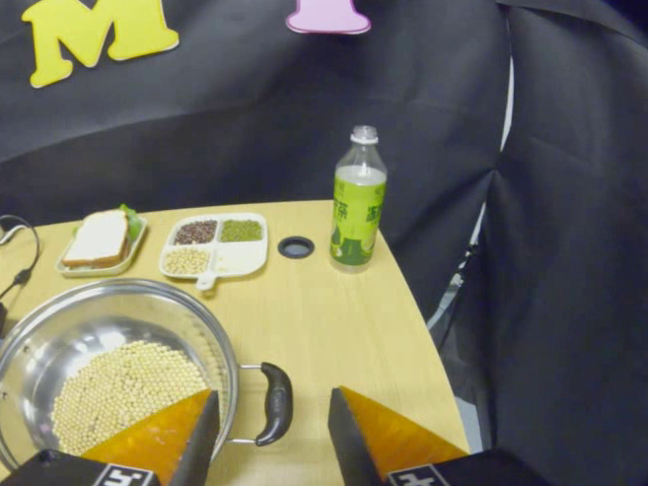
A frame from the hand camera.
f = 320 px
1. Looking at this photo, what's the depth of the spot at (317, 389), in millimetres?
Roughly 278 mm
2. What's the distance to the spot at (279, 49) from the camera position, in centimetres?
Roughly 51.9 cm
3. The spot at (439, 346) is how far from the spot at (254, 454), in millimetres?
Roughly 1033 mm
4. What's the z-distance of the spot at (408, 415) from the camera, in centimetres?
Roughly 25.5 cm
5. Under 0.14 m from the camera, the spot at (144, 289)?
Nope
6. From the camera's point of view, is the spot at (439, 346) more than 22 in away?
Yep
